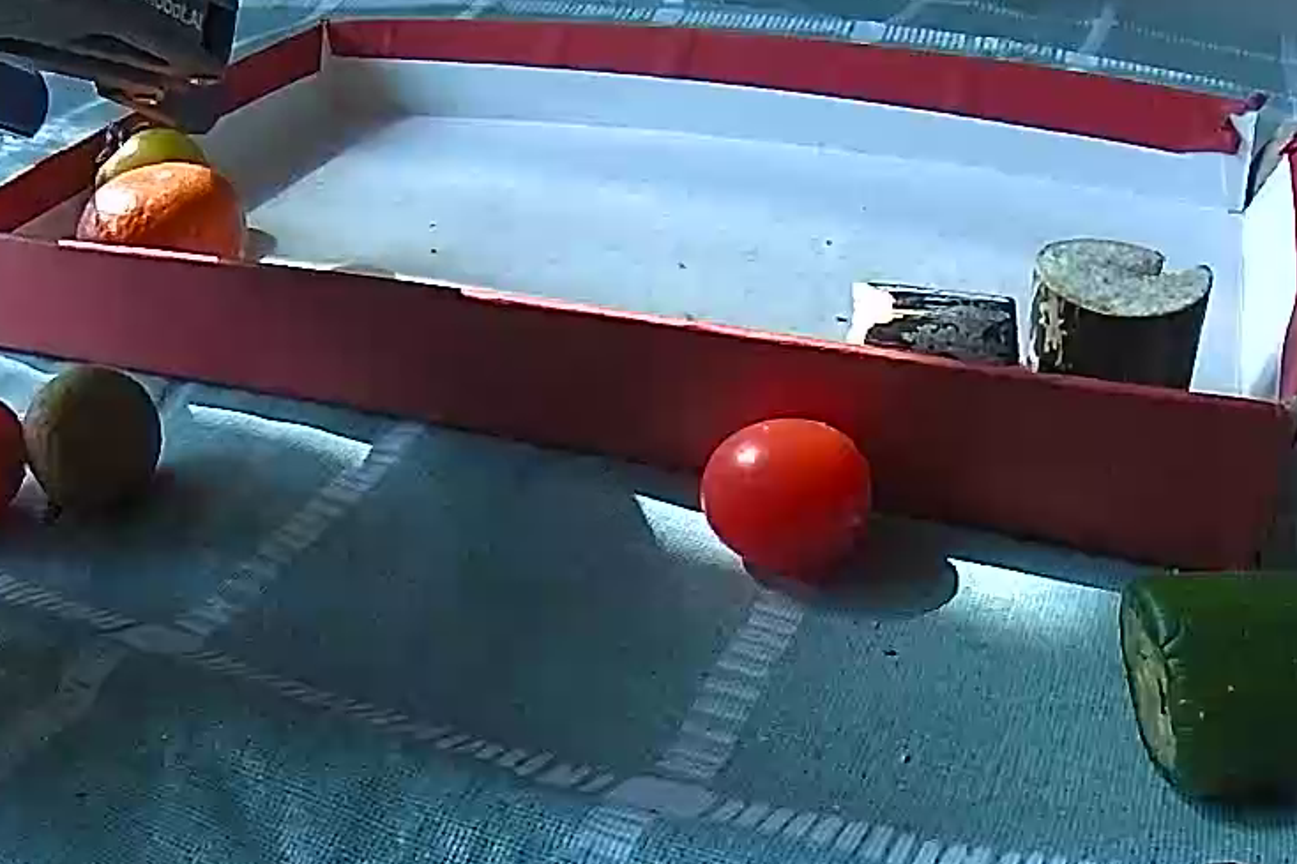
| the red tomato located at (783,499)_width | 28 mm |
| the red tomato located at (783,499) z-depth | 214 mm |
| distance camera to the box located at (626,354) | 231 mm |
